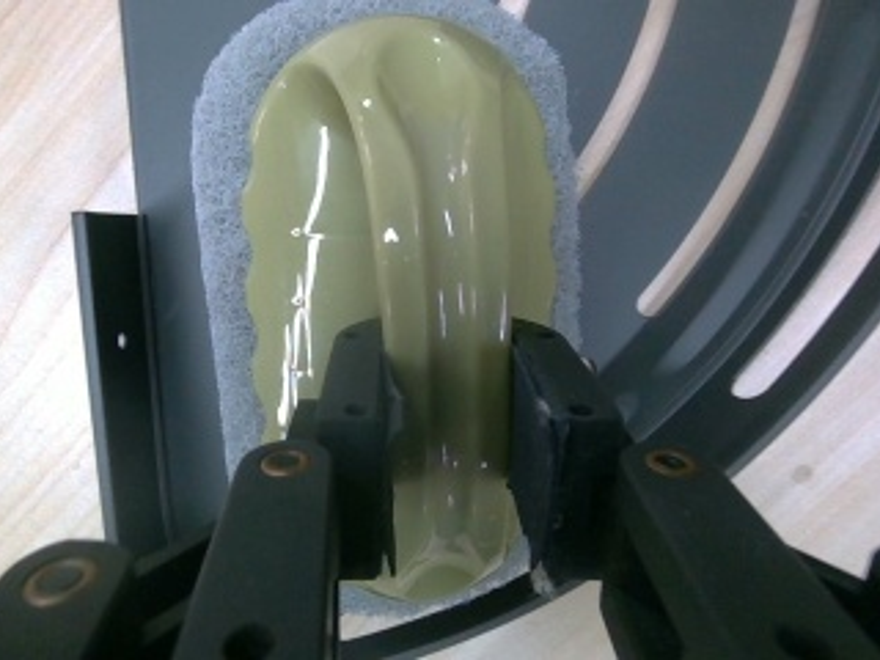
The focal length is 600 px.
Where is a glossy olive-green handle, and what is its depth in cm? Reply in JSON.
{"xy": [397, 199], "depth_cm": 8.8}
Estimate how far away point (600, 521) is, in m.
0.079
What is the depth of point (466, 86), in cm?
9.1
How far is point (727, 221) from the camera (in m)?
0.175
